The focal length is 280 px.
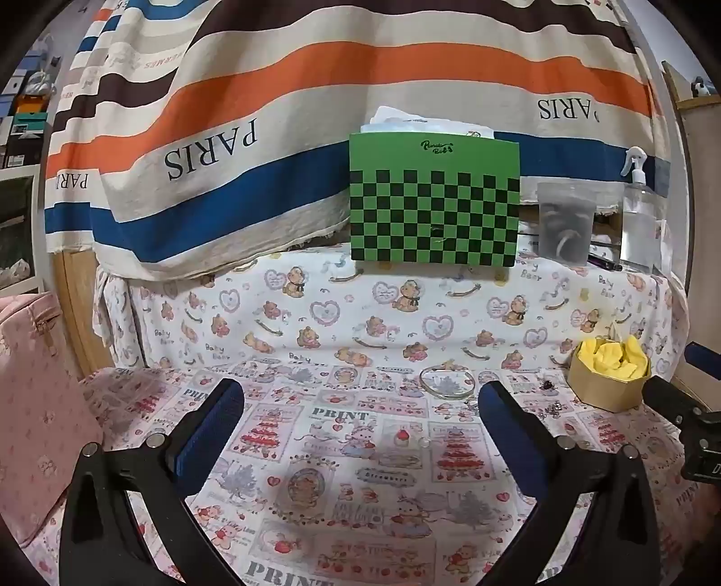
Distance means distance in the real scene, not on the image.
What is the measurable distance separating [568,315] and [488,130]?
25.1 centimetres

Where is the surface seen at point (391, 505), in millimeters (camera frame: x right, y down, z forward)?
(23, 143, 154)

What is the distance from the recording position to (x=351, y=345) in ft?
1.102

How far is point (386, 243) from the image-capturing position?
0.896 ft

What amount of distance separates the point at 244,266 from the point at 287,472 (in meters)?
0.247

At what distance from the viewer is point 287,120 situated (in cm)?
25.6

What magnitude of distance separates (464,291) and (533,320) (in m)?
0.103

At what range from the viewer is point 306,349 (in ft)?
1.149

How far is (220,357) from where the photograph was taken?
0.369 m

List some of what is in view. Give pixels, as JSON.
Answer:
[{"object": "pink bag", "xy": [36, 406]}]

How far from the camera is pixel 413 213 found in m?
0.258

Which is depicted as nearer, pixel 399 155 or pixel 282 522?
pixel 282 522

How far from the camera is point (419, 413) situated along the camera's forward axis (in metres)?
0.255

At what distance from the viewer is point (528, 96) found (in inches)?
10.81

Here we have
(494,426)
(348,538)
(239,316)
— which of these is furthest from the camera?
(239,316)

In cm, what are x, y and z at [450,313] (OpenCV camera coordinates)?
(10.5, 1.5, 30.6)

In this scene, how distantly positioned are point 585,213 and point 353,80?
0.343 metres

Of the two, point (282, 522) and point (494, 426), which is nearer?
point (494, 426)
